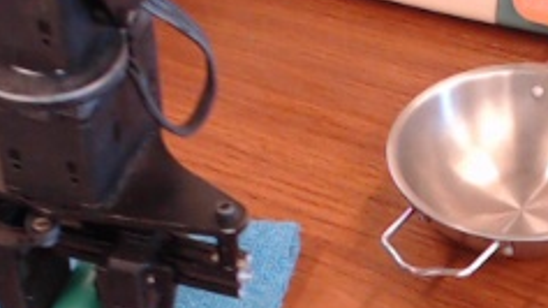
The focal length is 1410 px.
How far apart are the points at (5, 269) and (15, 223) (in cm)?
1.4
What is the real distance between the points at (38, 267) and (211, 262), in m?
0.060
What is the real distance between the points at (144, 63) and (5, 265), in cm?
7.2
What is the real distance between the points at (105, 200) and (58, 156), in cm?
2.0
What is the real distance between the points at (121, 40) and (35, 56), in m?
0.026
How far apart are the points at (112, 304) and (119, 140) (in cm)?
5.0
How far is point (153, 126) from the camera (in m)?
0.410
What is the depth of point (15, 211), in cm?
40.8
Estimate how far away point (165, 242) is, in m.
0.403
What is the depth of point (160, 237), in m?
0.398
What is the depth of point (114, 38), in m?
0.364
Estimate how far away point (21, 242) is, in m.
0.408
